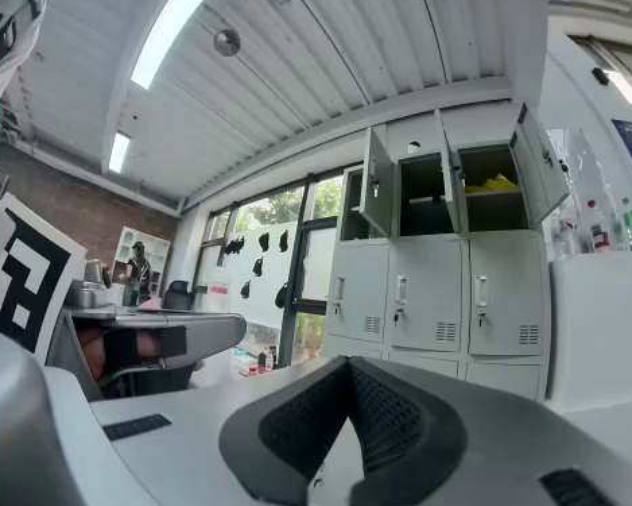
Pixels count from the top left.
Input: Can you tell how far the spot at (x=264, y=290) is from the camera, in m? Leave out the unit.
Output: 2.35
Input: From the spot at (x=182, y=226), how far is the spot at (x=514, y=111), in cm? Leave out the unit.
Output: 533
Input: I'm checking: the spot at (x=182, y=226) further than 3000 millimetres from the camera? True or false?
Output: True.
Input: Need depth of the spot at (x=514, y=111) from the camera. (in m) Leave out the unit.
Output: 0.91
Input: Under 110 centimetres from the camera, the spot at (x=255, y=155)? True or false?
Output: False.
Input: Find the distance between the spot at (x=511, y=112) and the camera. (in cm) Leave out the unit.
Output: 92
